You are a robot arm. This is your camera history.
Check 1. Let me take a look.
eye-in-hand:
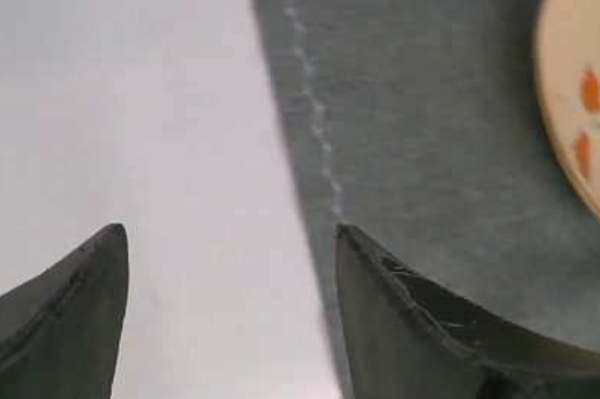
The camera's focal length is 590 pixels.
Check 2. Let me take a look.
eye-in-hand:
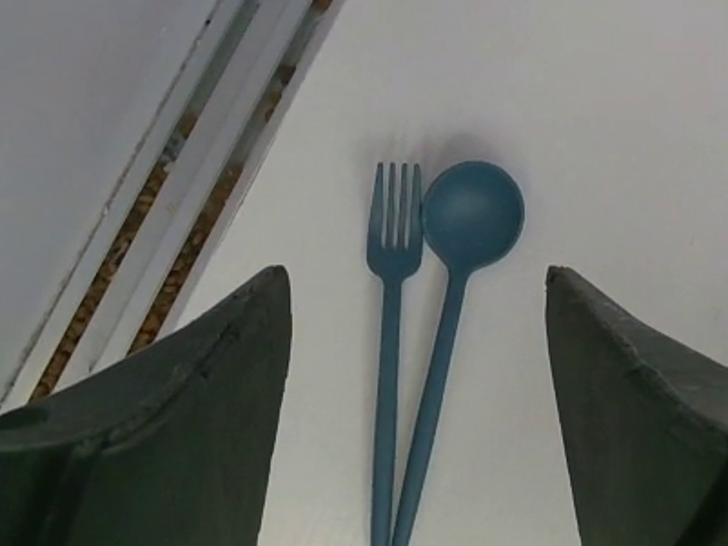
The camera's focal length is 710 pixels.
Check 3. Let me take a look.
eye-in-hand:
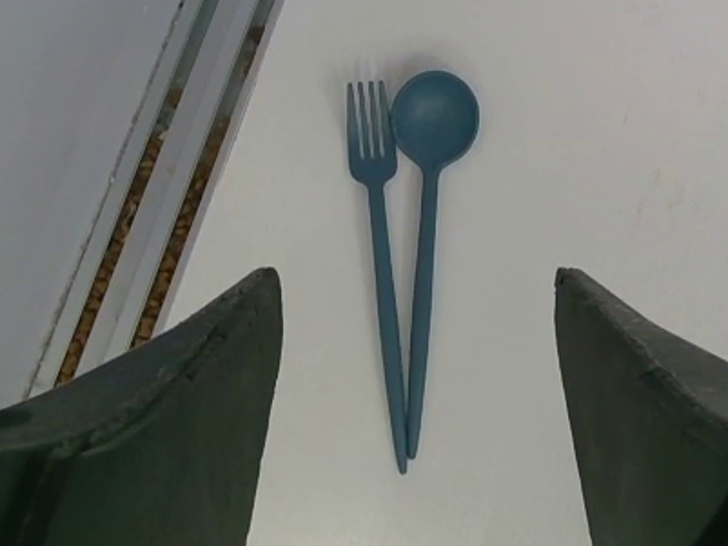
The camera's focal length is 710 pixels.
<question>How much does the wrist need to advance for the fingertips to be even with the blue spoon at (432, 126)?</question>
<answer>0.158 m</answer>
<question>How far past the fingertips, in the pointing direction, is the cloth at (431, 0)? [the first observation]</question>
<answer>0.213 m</answer>
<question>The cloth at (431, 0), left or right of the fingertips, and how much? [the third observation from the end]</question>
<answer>Right 0.116 m</answer>
